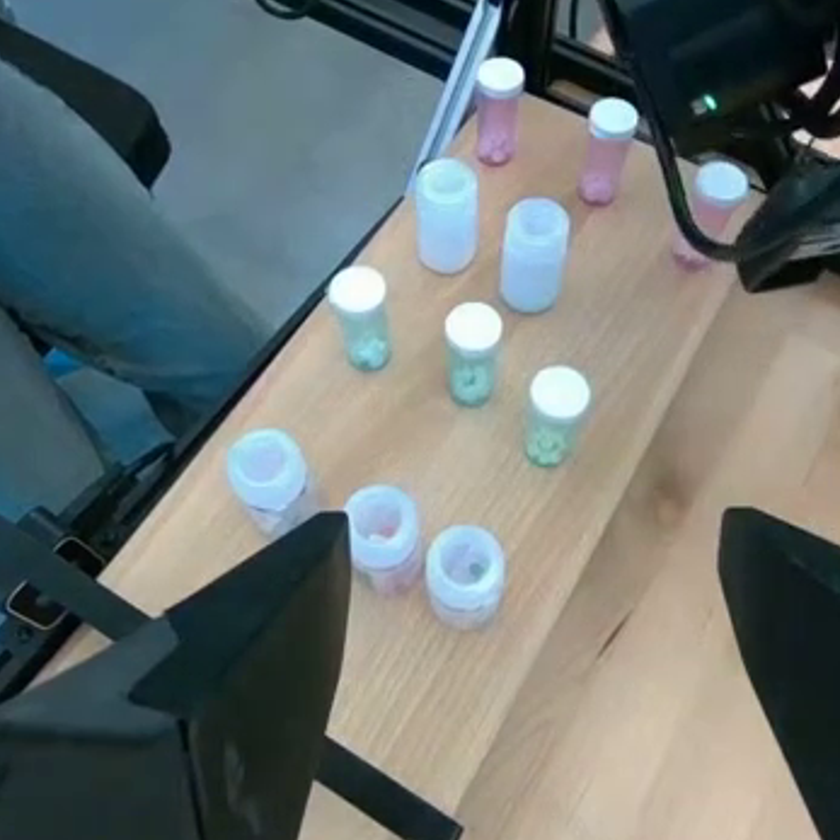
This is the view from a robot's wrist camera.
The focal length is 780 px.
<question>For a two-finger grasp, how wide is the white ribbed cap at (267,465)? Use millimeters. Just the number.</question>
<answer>33</answer>
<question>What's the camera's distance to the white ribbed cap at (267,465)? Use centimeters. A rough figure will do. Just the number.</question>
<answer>35</answer>
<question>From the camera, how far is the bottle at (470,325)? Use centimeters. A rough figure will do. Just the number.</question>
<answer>37</answer>
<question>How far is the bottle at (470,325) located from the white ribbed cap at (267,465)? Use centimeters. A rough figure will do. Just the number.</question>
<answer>11</answer>
